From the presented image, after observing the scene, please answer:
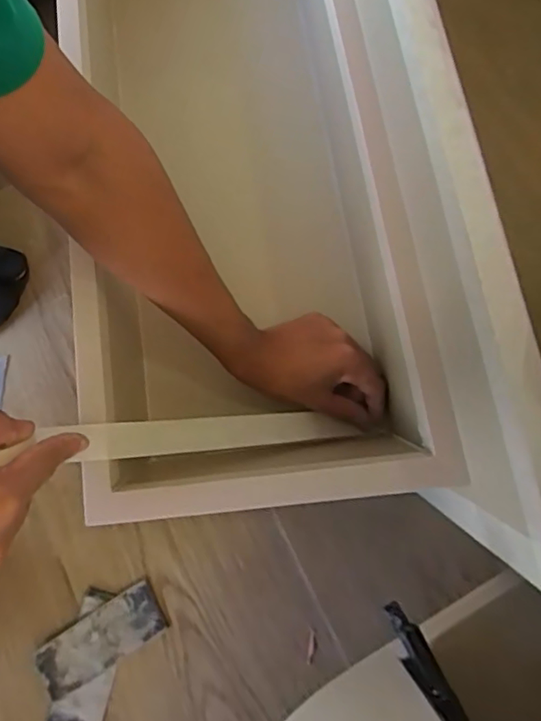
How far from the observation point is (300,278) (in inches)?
25.48

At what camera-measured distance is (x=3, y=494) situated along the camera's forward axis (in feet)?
0.986

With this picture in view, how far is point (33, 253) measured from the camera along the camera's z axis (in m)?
0.575

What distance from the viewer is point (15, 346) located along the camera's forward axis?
0.575 m

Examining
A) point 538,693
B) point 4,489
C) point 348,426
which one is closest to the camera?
point 4,489

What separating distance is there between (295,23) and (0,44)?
1.615 feet

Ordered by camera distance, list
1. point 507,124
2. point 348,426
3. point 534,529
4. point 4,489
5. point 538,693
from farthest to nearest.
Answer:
point 507,124
point 348,426
point 538,693
point 534,529
point 4,489

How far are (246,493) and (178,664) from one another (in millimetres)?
256

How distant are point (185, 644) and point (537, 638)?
1.022 ft

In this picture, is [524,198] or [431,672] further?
[524,198]

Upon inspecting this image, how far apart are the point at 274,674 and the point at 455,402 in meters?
0.328

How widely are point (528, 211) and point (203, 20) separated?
0.480 metres

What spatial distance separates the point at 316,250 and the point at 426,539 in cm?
30.4

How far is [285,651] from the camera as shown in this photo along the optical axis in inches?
23.57

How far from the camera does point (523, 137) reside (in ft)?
2.226

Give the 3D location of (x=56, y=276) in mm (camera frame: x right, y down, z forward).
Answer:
(-241, -100, 577)

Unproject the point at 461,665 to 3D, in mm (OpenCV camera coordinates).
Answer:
(114, 175, 429)

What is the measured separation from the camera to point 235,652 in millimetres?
596

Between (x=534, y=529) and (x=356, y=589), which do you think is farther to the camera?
(x=356, y=589)

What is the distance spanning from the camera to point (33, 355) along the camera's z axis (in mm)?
579

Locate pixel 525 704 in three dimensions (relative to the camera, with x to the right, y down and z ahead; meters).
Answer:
(0.144, 0.185, 0.412)

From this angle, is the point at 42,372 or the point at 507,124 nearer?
the point at 42,372

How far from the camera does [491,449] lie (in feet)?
1.369
